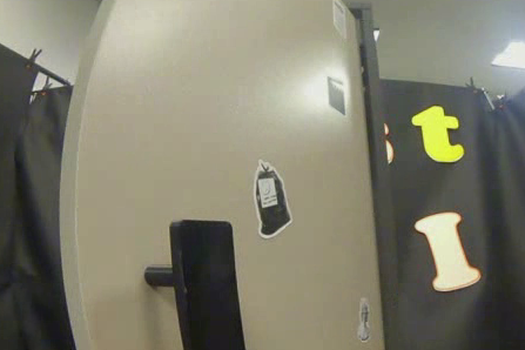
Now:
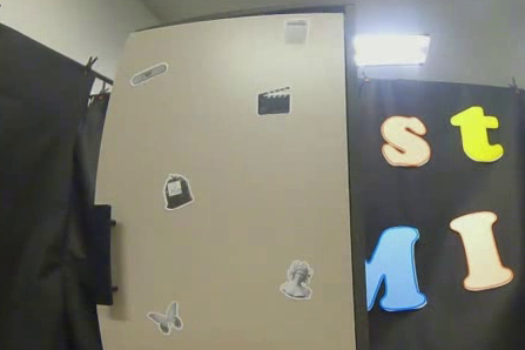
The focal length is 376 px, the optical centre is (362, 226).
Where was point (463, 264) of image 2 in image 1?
[431, 265]
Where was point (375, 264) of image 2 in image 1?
hidden
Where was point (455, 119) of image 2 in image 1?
[416, 119]
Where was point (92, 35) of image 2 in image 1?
[37, 26]
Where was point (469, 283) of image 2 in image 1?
[438, 284]
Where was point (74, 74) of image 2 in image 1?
[16, 68]
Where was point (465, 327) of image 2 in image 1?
[437, 327]
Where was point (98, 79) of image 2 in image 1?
[41, 73]
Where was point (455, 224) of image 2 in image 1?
[420, 225]
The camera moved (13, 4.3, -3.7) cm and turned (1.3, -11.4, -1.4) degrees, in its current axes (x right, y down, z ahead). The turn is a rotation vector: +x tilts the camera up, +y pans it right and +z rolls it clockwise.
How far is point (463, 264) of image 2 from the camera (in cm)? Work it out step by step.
Match in image 1: (431, 265)
Lens distortion: too large to triangulate
Estimated depth ≈ 116.7 cm
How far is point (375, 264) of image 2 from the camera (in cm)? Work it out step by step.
Match in image 1: hidden, so can't triangulate
Estimated depth ≈ 116.4 cm
